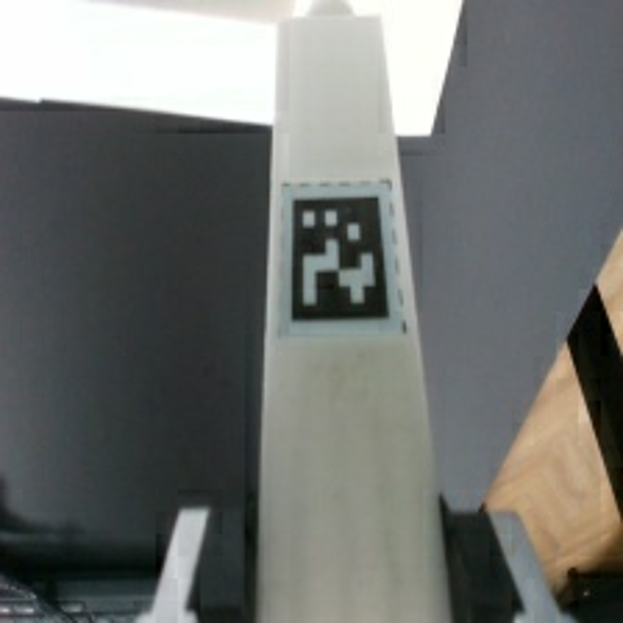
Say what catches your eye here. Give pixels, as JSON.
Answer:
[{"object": "leg", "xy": [340, 335]}]

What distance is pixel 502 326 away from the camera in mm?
321

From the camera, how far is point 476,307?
30.9 cm

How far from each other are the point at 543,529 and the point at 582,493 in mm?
234

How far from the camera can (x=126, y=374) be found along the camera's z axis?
315 mm

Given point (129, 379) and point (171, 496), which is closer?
point (129, 379)

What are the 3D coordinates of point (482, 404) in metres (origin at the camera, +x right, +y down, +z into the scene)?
(0.138, 0.046, 0.365)

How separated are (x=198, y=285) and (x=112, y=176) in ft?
0.207

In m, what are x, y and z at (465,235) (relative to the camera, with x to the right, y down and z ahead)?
(0.095, -0.025, 0.278)

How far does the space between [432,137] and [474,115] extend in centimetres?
2.3

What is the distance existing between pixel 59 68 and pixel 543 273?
28.8cm

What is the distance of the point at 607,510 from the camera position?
2289 mm

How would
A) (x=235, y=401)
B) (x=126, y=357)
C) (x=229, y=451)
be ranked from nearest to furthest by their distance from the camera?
1. (x=126, y=357)
2. (x=235, y=401)
3. (x=229, y=451)

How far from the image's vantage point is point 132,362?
1.018 feet

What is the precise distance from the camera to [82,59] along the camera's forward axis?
0.179 metres

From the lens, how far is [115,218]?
253mm

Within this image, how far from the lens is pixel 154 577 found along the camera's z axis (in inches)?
18.21
